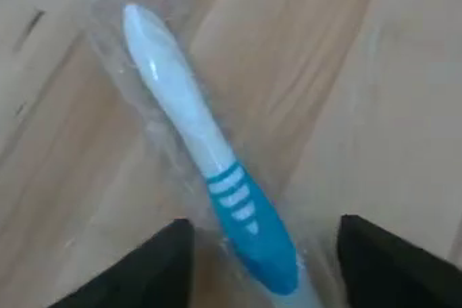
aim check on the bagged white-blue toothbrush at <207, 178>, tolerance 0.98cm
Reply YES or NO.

NO

